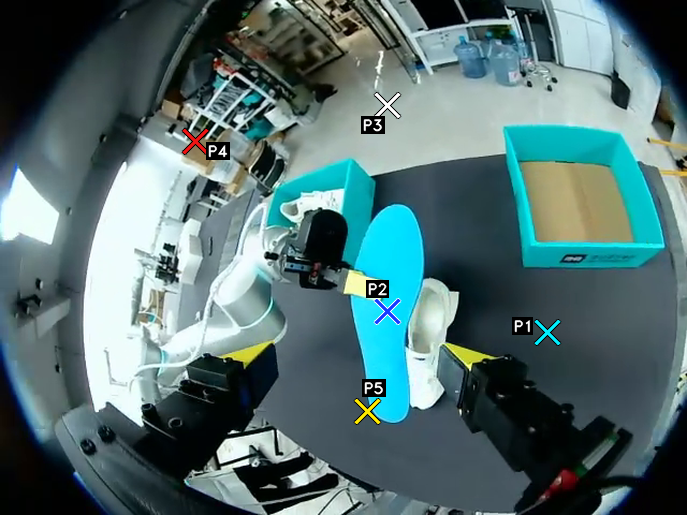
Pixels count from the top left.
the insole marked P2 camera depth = 0.23 m
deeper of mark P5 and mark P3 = Mark P3
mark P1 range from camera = 0.34 m
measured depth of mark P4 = 1.79 m
